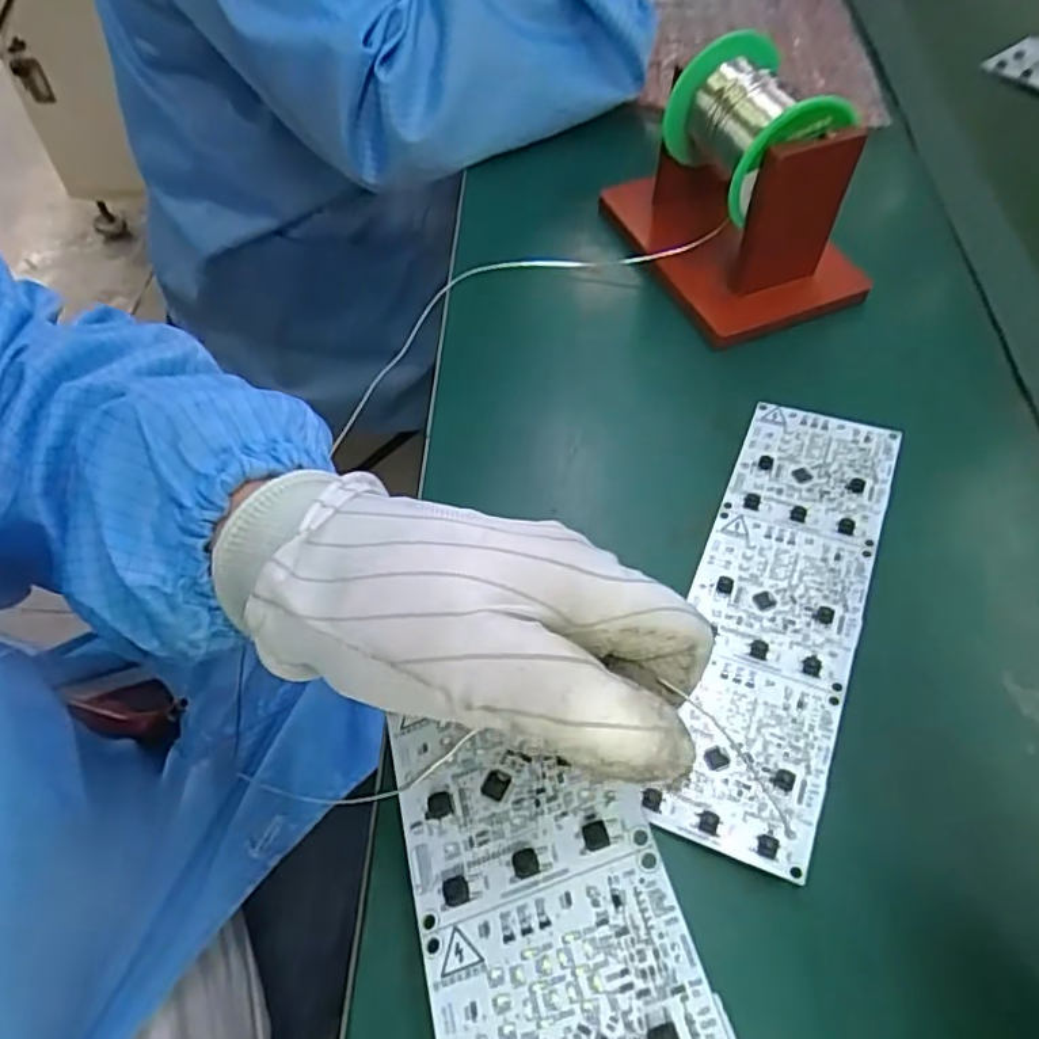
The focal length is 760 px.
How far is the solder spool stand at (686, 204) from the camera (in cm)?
39.9
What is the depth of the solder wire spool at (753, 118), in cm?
38.7
